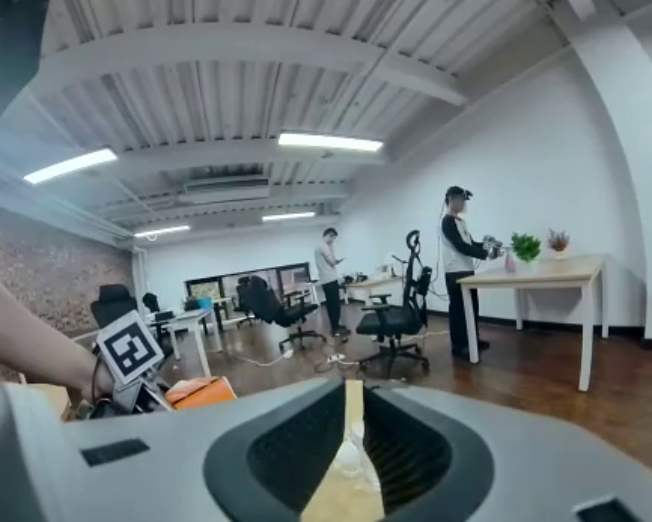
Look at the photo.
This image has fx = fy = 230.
What's the 3D distance the point at (170,166) to the point at (267,75), in meters? Digits only.
Answer:
1.66
i need the depth for the point at (166,312)
In meters, please. Digits only.
Answer:
2.26
Tell me if the point at (170,166) is nearer to the camera than 4 m.
Answer:
yes
Camera distance of the point at (329,360), in meters? Digits only.
Answer:
2.33
What distance separates the point at (267,75) from the camera, in meters? Digits only.
Answer:
1.83
In this picture, how far from the camera is the point at (542,194), in meters? Digits only.
Answer:
1.53
Quick one: the point at (535,203) nearer the lens than the point at (336,71)?
Answer:
yes
